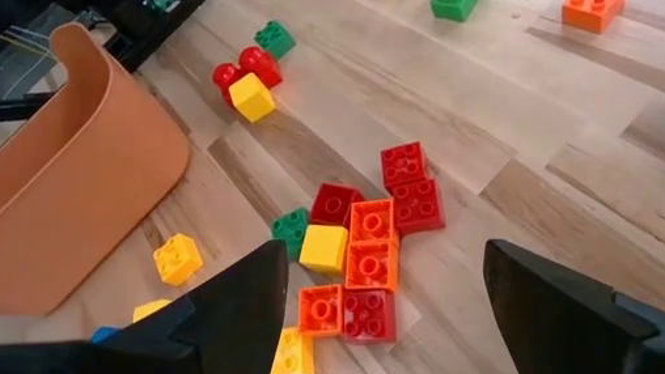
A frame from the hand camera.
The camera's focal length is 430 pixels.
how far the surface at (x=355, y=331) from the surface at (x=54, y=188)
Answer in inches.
They're about 10.5 inches apart.
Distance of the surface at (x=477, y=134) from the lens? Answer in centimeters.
Estimated at 32.2 centimeters.
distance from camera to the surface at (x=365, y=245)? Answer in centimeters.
I'd estimate 29.8 centimeters.
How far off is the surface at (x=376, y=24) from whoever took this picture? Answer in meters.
Somewhere near 0.419 meters.
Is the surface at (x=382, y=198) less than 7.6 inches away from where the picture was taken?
No.
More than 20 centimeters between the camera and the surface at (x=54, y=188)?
Yes.
